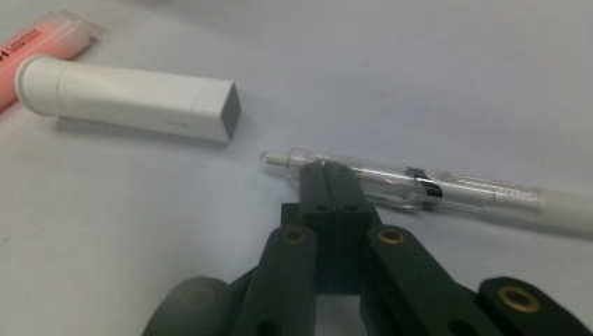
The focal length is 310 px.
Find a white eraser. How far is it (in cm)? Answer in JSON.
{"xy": [167, 102], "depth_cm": 11.6}
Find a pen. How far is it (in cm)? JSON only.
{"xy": [400, 186], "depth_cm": 10.2}
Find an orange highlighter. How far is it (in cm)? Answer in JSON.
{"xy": [58, 37], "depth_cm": 15.2}
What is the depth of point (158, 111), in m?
0.118
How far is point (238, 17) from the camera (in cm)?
17.1
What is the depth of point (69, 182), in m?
0.125
